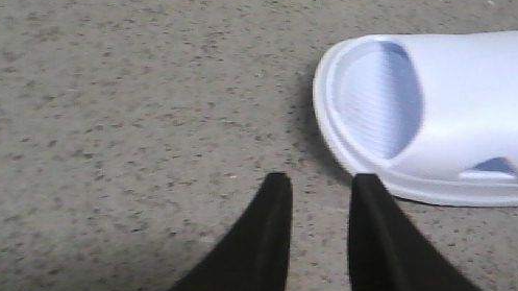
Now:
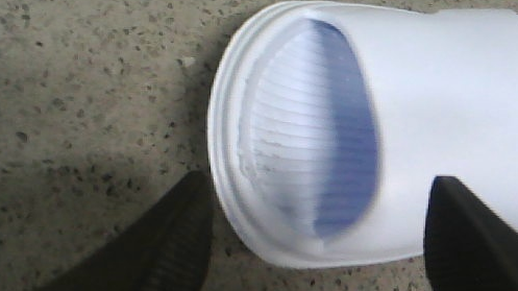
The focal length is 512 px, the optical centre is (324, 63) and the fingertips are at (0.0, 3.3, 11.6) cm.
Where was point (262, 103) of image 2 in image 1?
[348, 85]
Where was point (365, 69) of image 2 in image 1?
[415, 62]
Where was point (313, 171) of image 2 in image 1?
[383, 123]
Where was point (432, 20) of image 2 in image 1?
[465, 38]
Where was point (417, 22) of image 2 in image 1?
[454, 39]
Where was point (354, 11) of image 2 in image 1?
[410, 36]
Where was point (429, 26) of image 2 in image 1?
[463, 41]
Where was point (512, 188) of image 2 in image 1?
out of view
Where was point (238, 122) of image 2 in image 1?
[332, 84]
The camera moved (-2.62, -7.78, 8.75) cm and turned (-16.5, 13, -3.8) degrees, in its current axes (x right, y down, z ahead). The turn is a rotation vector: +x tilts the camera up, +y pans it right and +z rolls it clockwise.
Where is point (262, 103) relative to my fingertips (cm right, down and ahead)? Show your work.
Match in image 1: (348, 85)
Lens distortion: small
Without the rotation = (348, 85) rotated by (16.5, -13, 3.8) degrees = (233, -69)
Shift in y = -69 - 103 = -172 px
Pixels from centre = -69 - 63 = -132 px
Depth = (focal length * move down - pixels from centre * move ahead) / shift = (512 * (-7.78) - (-132) * 8.75) / (-172) = (-3983.36 - (-1155)) / (-172) = -2828.36 / (-172) = 16.4 cm
Right of the camera = (x - centre x) * depth / focal length = (262 - 324) * 16.4 / 512 = -2.0 cm
Down from the camera = (y - centre y) * depth / focal length = (103 - 63) * 16.4 / 512 = 1.3 cm
From the fingertips = (right, down, depth) - fingertips = (-2.0, 1.3, 16.4) - (0.0, 3.3, 11.6) = (-2.0, -2.0, 4.8) cm
Between the fingers? no
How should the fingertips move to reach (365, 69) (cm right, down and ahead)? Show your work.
Match in image 1: (415, 62)
Lens distortion: small
Without the rotation = (415, 62) rotated by (16.5, -13, 3.8) degrees = (303, -87)
Shift in y = -87 - 69 = -156 px
Pixels from centre = -87 - 63 = -150 px
Depth = (focal length * move down - pixels from centre * move ahead) / shift = (512 * (-7.78) - (-150) * 8.75) / (-156) = (-3983.36 - (-1312.5)) / (-156) = -2670.86 / (-156) = 17.1 cm
Right of the camera = (x - centre x) * depth / focal length = (365 - 324) * 17.1 / 512 = 1.4 cm
Down from the camera = (y - centre y) * depth / focal length = (69 - 63) * 17.1 / 512 = 0.2 cm
From the fingertips = (right, down, depth) - fingertips = (1.4, 0.2, 17.1) - (0.0, 3.3, 11.6) = (1.4, -3.1, 5.5) cm
Between the fingers? no
